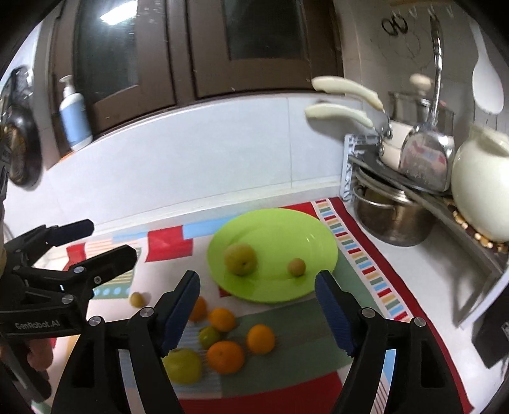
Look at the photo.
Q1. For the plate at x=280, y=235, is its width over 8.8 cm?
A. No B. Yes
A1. B. Yes

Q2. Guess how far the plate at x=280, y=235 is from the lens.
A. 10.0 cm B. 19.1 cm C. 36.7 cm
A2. C. 36.7 cm

